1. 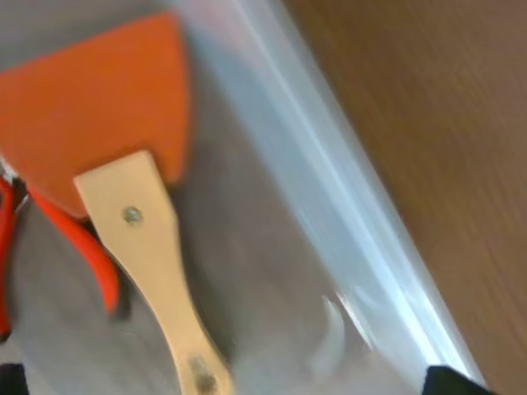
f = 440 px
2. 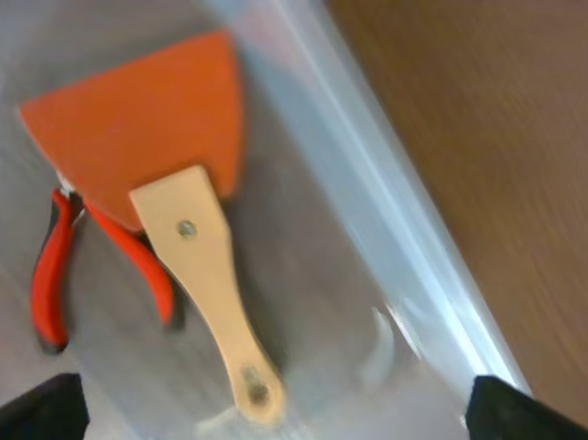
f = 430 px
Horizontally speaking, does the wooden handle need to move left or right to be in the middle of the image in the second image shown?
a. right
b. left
a. right
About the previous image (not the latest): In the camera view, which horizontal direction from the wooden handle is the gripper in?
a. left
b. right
b. right
